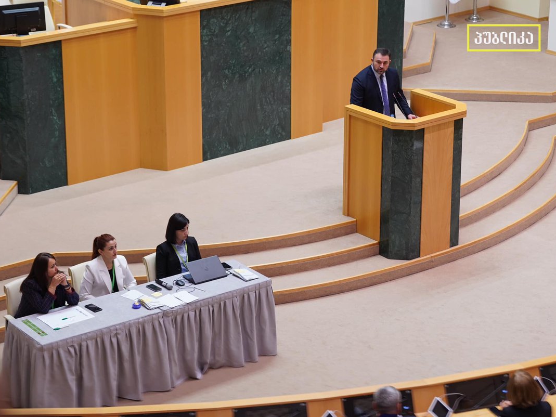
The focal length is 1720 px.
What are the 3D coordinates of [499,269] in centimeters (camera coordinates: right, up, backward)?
(185, -51, -1434)

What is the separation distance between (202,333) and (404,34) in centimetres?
1293

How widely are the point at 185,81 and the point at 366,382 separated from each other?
19.6 ft

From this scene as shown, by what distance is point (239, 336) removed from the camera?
11.3 meters

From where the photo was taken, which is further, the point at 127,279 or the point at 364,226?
the point at 364,226

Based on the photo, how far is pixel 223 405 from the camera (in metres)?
8.11

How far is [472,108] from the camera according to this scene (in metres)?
20.2

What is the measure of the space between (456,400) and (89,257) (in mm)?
5487

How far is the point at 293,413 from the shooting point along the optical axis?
26.7 feet

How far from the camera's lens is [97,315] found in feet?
33.9

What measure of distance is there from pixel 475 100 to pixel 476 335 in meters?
8.72

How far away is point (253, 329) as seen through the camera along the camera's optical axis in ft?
37.5

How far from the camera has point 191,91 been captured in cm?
1660

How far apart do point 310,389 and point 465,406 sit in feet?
8.72

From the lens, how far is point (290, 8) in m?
17.3

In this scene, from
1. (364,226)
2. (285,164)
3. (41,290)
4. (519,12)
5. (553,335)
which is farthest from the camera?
(519,12)

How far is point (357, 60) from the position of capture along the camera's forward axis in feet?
63.1

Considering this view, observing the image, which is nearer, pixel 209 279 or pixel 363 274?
pixel 209 279

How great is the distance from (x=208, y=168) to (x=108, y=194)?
4.95 ft

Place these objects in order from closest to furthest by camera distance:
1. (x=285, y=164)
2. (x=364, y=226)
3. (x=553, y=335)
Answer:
1. (x=553, y=335)
2. (x=364, y=226)
3. (x=285, y=164)

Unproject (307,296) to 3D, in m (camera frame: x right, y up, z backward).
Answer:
(0.23, -0.68, -13.36)

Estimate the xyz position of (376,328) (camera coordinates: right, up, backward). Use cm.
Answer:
(72, -87, -1254)

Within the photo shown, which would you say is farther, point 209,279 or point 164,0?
point 164,0
